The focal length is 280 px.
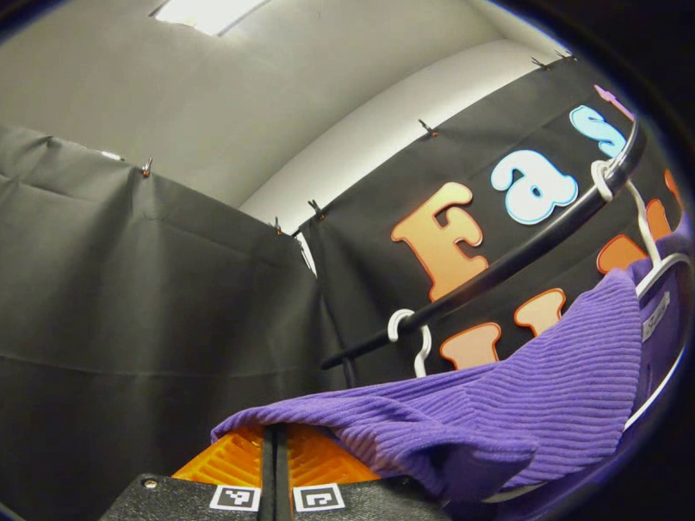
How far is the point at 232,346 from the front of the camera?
0.532 meters

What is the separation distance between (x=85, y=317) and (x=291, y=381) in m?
0.504

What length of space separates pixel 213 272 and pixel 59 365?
1.468ft

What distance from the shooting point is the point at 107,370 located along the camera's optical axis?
0.265 meters

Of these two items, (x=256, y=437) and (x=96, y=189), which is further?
(x=96, y=189)

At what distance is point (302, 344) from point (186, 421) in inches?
17.43

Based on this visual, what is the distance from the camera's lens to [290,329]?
0.743 m

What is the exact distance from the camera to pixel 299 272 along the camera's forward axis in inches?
38.39

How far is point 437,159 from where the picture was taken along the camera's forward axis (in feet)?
2.887

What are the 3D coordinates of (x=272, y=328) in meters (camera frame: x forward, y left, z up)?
(0.684, 0.193, -0.204)

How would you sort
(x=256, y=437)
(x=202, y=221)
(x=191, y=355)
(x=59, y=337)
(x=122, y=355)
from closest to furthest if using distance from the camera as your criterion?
1. (x=256, y=437)
2. (x=59, y=337)
3. (x=122, y=355)
4. (x=191, y=355)
5. (x=202, y=221)

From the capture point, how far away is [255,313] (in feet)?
2.173

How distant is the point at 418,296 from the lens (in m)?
0.747

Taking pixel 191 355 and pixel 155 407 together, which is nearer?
pixel 155 407

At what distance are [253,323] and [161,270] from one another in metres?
0.271

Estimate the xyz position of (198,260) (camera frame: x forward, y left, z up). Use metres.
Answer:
(0.595, 0.357, 0.005)

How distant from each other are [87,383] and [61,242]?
11.80 inches

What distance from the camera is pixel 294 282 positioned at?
91.7 centimetres

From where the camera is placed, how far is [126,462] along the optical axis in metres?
0.190

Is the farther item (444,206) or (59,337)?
(444,206)

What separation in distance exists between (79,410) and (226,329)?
380 millimetres

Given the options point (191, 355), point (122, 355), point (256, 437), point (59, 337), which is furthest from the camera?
point (191, 355)

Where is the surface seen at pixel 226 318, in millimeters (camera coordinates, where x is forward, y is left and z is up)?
(567, 272, -149)
